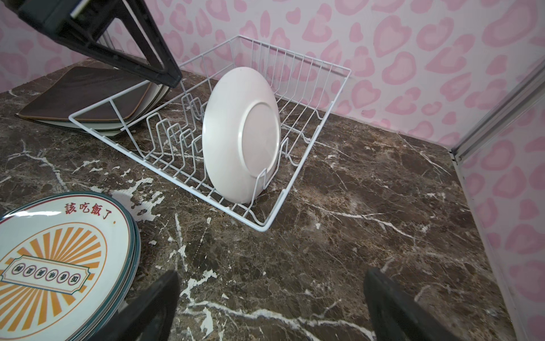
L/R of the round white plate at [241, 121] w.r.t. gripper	Left
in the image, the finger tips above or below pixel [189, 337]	Above
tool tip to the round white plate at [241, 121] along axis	19.2cm
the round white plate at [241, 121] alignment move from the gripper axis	3.6cm left; 2.9cm up
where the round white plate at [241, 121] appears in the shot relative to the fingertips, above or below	Above
